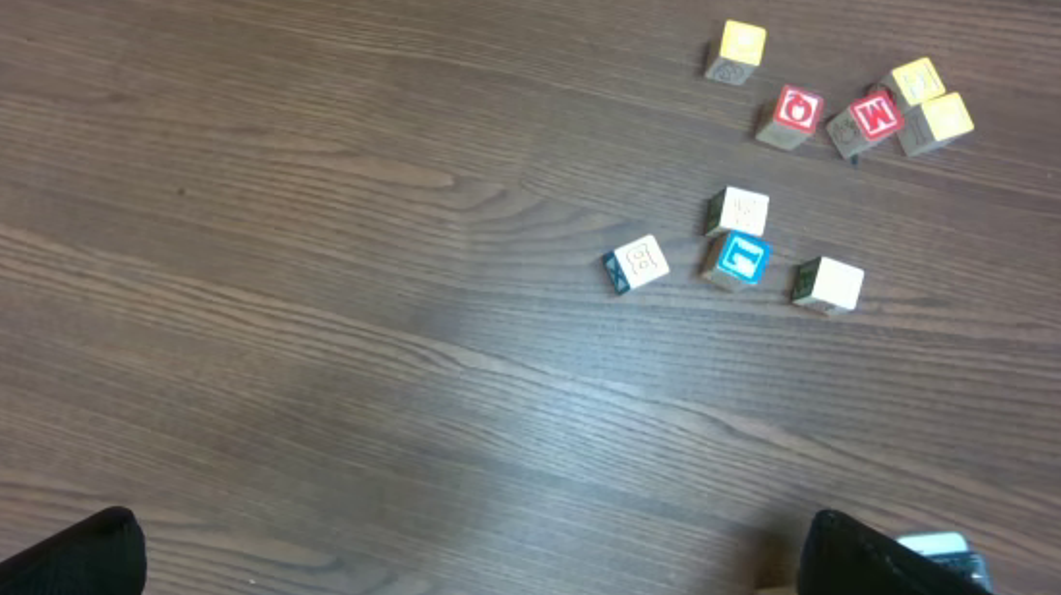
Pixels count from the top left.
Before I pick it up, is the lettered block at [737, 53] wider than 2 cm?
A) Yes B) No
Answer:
A
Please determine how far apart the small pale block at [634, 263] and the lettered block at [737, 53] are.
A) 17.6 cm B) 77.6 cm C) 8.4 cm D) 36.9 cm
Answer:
A
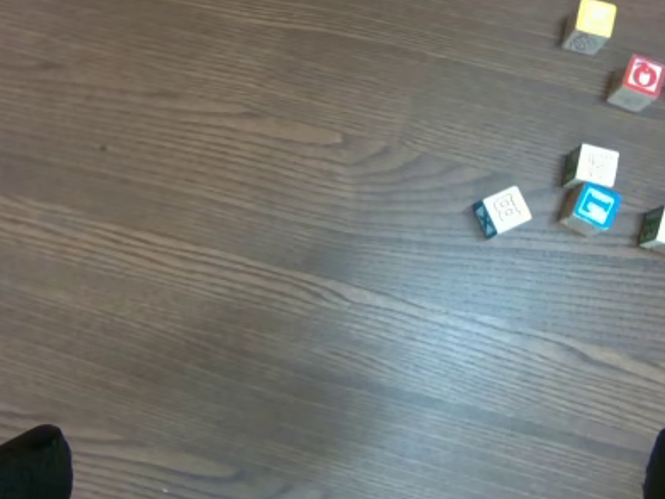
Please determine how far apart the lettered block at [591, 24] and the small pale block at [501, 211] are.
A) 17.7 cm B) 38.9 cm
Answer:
A
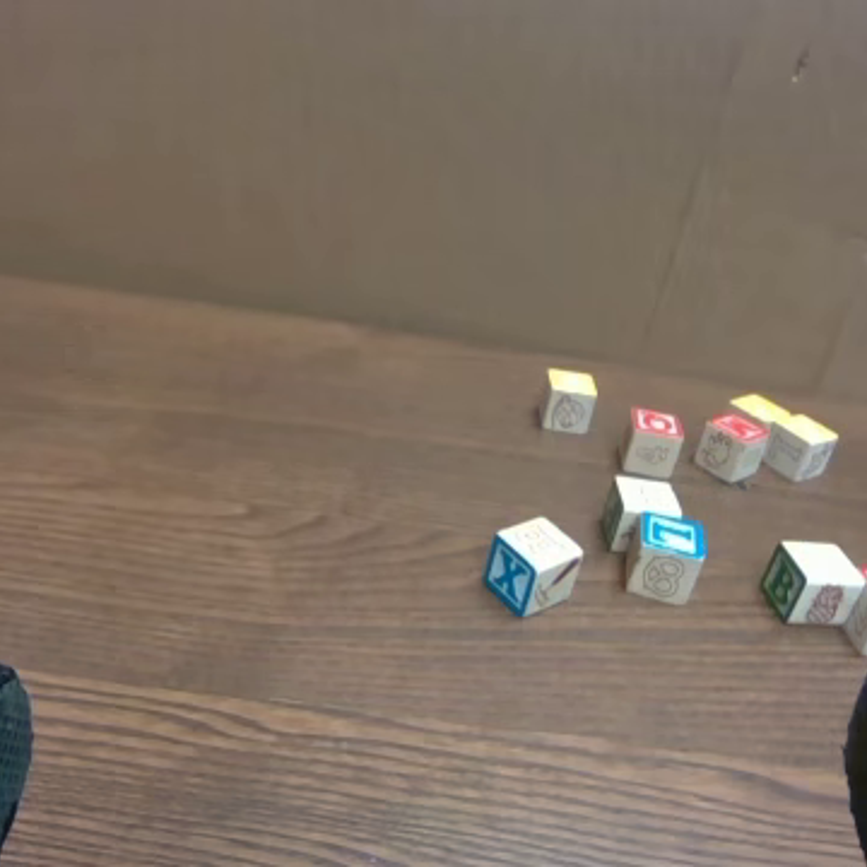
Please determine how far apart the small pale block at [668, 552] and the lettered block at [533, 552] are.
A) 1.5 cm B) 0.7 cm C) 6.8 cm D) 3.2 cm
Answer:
C
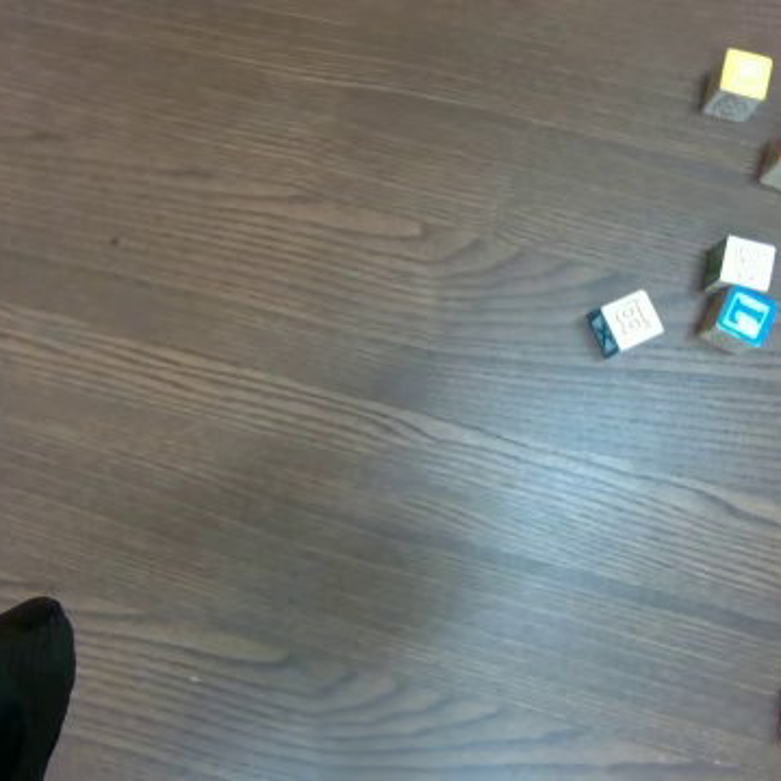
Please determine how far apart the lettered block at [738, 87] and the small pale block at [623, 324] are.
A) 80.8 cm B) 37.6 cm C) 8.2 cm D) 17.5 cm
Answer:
D
